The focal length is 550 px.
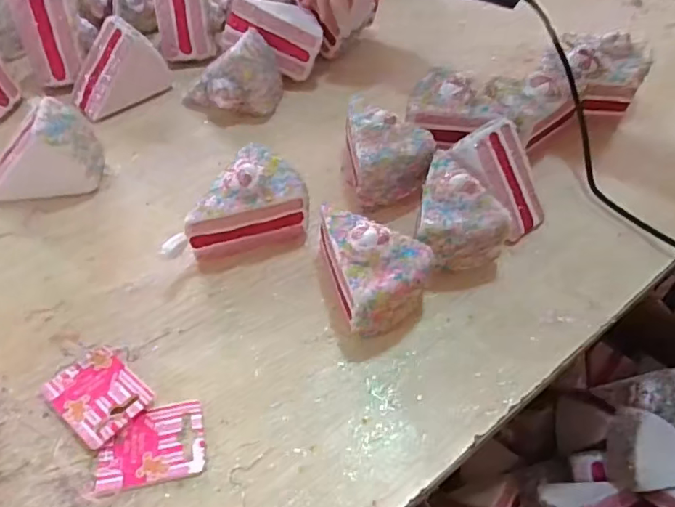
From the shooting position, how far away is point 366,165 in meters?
0.407

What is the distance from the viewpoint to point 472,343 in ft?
1.219

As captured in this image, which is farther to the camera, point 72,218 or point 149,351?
point 72,218

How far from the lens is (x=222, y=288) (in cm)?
39.5

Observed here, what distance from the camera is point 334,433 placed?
1.075ft

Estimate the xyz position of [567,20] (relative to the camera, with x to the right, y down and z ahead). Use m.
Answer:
(0.285, -0.288, 0.678)

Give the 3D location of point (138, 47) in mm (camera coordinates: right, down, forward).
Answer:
(-179, -185, 493)

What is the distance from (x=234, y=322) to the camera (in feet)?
1.235

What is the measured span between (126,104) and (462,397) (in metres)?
0.395

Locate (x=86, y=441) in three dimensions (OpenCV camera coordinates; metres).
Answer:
(-0.143, 0.107, 0.312)

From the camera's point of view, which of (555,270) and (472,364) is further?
(555,270)

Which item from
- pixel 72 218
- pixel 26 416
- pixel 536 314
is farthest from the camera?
pixel 72 218

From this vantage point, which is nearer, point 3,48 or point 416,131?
point 416,131

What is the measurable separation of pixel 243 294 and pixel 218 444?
0.109 metres

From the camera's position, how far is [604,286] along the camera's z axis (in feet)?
1.322

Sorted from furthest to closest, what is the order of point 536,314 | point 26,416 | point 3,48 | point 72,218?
point 3,48 > point 72,218 > point 536,314 > point 26,416

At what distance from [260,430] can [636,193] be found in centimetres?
36.5

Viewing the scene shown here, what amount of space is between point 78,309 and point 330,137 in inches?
9.87

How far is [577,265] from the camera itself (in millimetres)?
417

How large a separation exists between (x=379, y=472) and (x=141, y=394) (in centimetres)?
14.9

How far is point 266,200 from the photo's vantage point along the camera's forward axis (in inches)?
15.03

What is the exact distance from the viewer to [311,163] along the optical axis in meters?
0.473

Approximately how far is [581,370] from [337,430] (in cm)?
35.2
